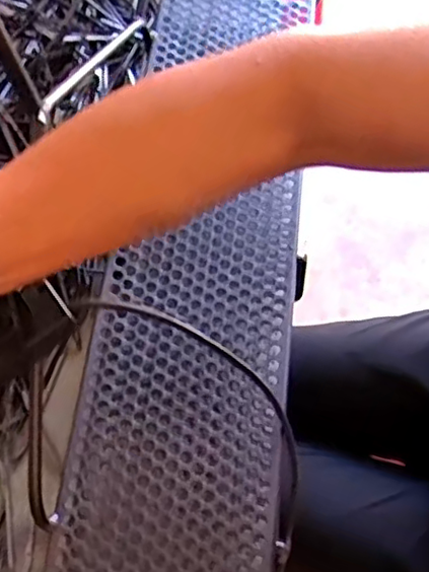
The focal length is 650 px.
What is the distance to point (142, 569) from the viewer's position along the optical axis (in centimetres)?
40.7

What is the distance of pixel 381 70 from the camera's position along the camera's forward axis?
25.7 cm

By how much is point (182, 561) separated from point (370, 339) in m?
0.28

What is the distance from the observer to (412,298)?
1.19 meters

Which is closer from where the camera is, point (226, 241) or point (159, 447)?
point (159, 447)

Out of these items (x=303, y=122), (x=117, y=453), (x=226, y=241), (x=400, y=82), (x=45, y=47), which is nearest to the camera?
(x=400, y=82)

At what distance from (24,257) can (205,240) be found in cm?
20.8

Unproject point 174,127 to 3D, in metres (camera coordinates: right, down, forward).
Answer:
(-0.016, -0.067, 0.279)

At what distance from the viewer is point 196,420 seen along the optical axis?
0.44m

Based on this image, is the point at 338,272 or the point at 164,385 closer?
the point at 164,385

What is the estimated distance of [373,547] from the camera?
0.52 m

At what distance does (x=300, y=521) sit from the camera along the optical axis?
539 millimetres

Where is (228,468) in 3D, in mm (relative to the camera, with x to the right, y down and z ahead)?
(10, 120, 427)

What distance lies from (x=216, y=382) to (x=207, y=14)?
1.093ft

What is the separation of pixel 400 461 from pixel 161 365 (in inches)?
10.75

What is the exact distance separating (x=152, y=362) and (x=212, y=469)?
8.6 cm

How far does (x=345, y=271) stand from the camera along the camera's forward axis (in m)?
1.18

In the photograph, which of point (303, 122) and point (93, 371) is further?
point (93, 371)

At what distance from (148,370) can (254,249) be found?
12.1 cm

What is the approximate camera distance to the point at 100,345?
18.45 inches

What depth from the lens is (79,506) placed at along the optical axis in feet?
1.38

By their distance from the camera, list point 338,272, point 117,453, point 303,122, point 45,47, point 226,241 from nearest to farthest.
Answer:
point 303,122, point 117,453, point 226,241, point 45,47, point 338,272

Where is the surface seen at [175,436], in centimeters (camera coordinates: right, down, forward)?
(-2.6, 10.1, 43.7)
